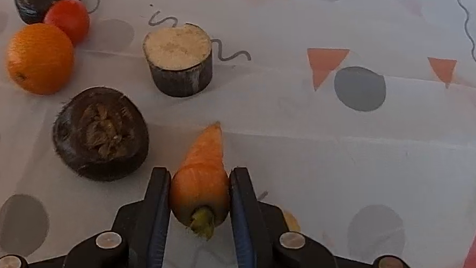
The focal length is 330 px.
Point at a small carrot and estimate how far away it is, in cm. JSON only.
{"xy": [201, 183], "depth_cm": 10.7}
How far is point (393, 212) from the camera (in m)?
0.12
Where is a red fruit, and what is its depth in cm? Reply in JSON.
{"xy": [67, 15], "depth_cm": 17.9}
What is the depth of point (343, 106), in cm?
15.8
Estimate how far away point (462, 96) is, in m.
0.15
